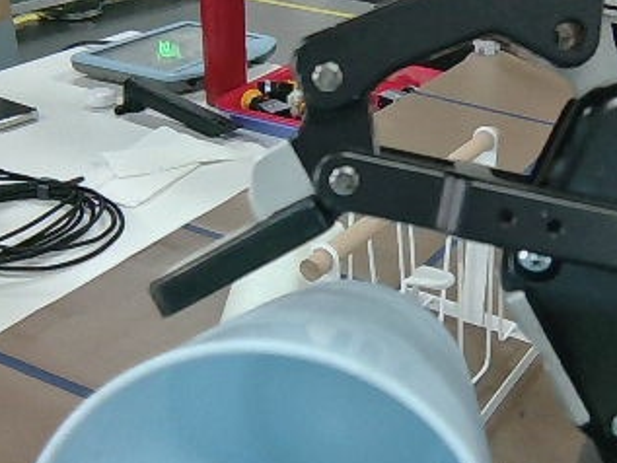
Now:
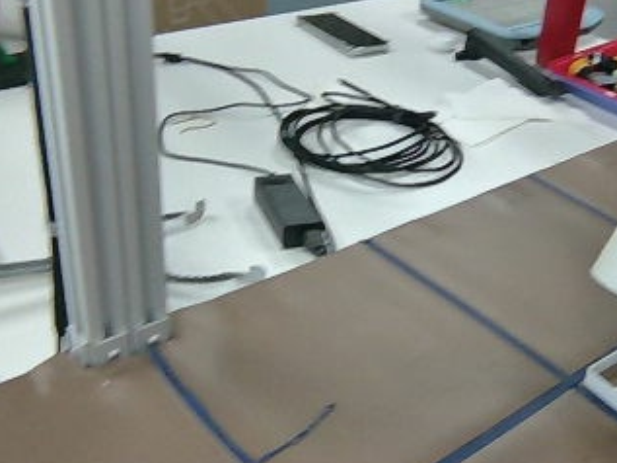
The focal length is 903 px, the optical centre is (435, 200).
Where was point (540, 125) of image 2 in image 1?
[213, 167]
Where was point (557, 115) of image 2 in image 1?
[231, 153]
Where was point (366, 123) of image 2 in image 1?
[5, 206]
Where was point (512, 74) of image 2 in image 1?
[179, 120]
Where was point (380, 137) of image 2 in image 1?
[21, 218]
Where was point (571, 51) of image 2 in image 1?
[241, 84]
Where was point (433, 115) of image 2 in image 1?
[82, 181]
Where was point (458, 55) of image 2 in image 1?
[117, 110]
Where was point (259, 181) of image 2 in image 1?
out of view
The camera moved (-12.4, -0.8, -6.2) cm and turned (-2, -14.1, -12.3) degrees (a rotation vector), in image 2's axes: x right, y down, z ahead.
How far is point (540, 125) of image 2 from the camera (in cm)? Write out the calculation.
Same point in image 1: (213, 167)
Lens distortion: small
Corrected for the turn = (213, 167) rotated by (2, 14.1, 12.3) degrees = (453, 115)
Disparity in x = 453 − 540 = -87 px
Pixels from centre = 453 − 435 = 18 px
Depth = (focal length × move right − pixels from centre × move ahead) / disparity = (903 × (-12.4) − 18 × (-6.2)) / (-87) = (-11197.2 − (-111.6)) / (-87) = -11085.6 / (-87) = 127.4 cm
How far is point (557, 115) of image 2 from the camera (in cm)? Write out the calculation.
Same point in image 1: (231, 153)
Lens distortion: small
Corrected for the turn = (231, 153) rotated by (2, 14.1, 12.3) degrees = (472, 105)
Disparity in x = 472 − 557 = -85 px
Pixels from centre = 472 − 435 = 37 px
Depth = (focal length × move right − pixels from centre × move ahead) / disparity = (903 × (-12.4) − 37 × (-6.2)) / (-85) = (-11197.2 − (-229.4)) / (-85) = -10967.8 / (-85) = 129.0 cm
